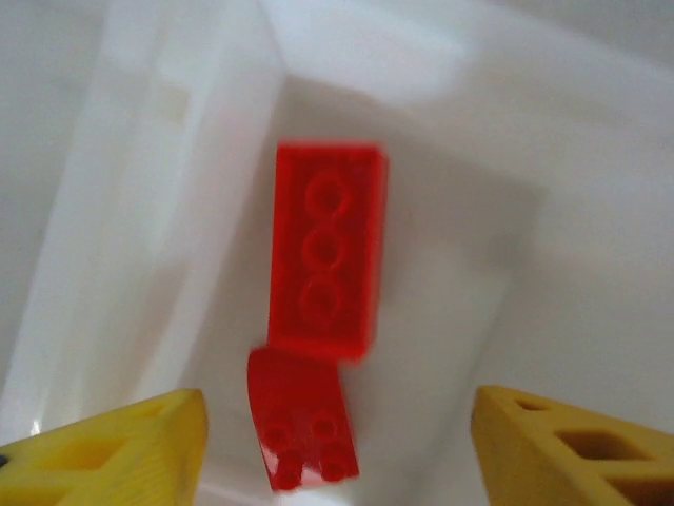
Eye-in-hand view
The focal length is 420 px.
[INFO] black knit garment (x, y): no black knit garment in this image
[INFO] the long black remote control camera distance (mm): not visible
[INFO] the shorter red brick distance from viewpoint (mm): 138
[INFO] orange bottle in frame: N
